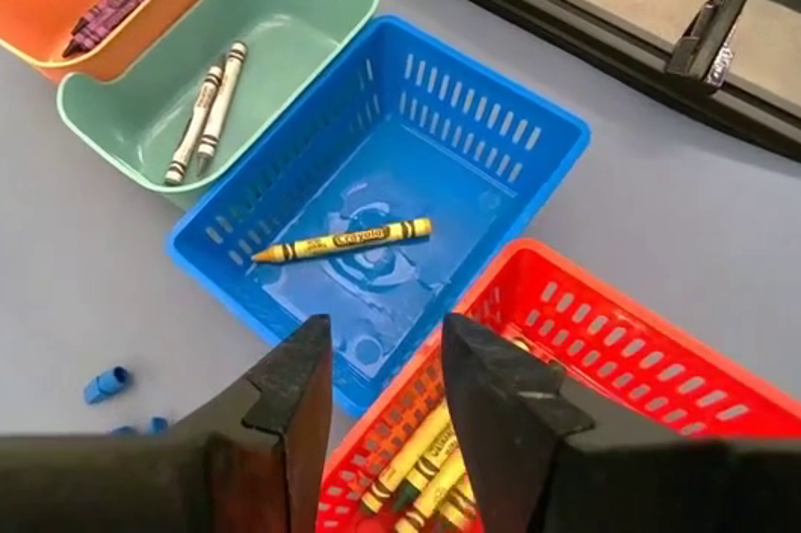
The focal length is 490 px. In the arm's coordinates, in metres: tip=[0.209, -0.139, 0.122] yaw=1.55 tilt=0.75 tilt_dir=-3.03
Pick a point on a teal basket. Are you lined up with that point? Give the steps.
Teal basket: at (126, 115)
Where the gripper would land if lowered straight down: (395, 385)
Offset right in the image ≈ -0.143 m
Offset up in the image ≈ 0.152 m
Image right, in the arm's axes = (cos(yaw), sin(yaw)) = (cos(1.55), sin(1.55)) = (0.021, 1.000)
Image up, in the arm's axes = (-sin(yaw), cos(yaw)) = (-1.000, 0.021)
Move = offset right · image right + offset up · image up = -0.143 · (0.021, 1.000) + 0.152 · (-1.000, 0.021) = (-0.155, -0.140) m
New position = tip + move = (0.209, -0.139) + (-0.155, -0.140) = (0.054, -0.279) m
Length of the move = √((-0.155)² + (-0.140)²) = 0.209 m
Lined up (within 0.02 m)? 0.209 ≥ 0.02, so no
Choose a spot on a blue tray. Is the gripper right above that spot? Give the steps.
Blue tray: at (414, 138)
Where the gripper would land if lowered straight down: (395, 385)
Offset right in the image ≈ 0.015 m
Offset up in the image ≈ 0.139 m
Image right, in the arm's axes = (cos(yaw), sin(yaw)) = (cos(1.55), sin(1.55)) = (0.021, 1.000)
Image up, in the arm's axes = (-sin(yaw), cos(yaw)) = (-1.000, 0.021)
Move = offset right · image right + offset up · image up = 0.015 · (0.021, 1.000) + 0.139 · (-1.000, 0.021) = (-0.139, 0.018) m
New position = tip + move = (0.209, -0.139) + (-0.139, 0.018) = (0.070, -0.121) m
Length of the move = √((-0.139)² + 0.018²) = 0.140 m
Lined up (within 0.02 m)? 0.140 ≥ 0.02, so no
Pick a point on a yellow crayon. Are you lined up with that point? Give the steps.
Yellow crayon: at (315, 246)
Where the gripper would land if lowered straight down: (395, 385)
Offset right in the image ≈ -0.039 m
Offset up in the image ≈ 0.074 m
Image right, in the arm's axes = (cos(yaw), sin(yaw)) = (cos(1.55), sin(1.55)) = (0.021, 1.000)
Image up, in the arm's axes = (-sin(yaw), cos(yaw)) = (-1.000, 0.021)
Move = offset right · image right + offset up · image up = -0.039 · (0.021, 1.000) + 0.074 · (-1.000, 0.021) = (-0.075, -0.037) m
New position = tip + move = (0.209, -0.139) + (-0.075, -0.037) = (0.134, -0.176) m
Length of the move = √((-0.075)² + (-0.037)²) = 0.084 m
Lined up (within 0.02 m)? 0.084 ≥ 0.02, so no
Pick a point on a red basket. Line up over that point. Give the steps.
Red basket: at (535, 298)
Where the gripper would land if lowered straight down: (395, 385)
Offset right in the image ≈ 0.059 m
Offset up in the image ≈ 0.037 m
Image right, in the arm's axes = (cos(yaw), sin(yaw)) = (cos(1.55), sin(1.55)) = (0.021, 1.000)
Image up, in the arm's axes = (-sin(yaw), cos(yaw)) = (-1.000, 0.021)
Move = offset right · image right + offset up · image up = 0.059 · (0.021, 1.000) + 0.037 · (-1.000, 0.021) = (-0.036, 0.060) m
New position = tip + move = (0.209, -0.139) + (-0.036, 0.060) = (0.173, -0.079) m
Length of the move = √((-0.036)² + 0.060²) = 0.070 m
Lined up already (within 0.02 m)? 0.070 ≥ 0.02, so no
